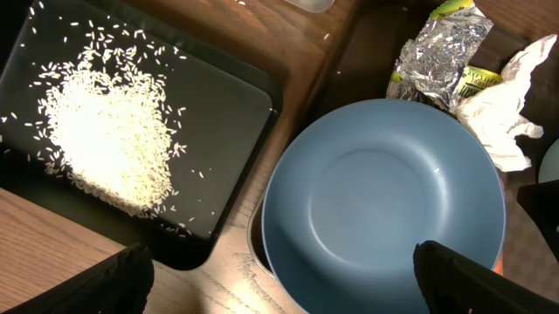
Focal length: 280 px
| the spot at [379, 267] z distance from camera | 11.1 inches. |
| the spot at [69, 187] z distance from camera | 10.8 inches. |
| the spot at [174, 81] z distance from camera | 10.6 inches. |
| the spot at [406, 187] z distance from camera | 10.9 inches. |
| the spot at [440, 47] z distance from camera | 9.1 inches. |
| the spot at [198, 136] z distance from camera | 10.8 inches. |
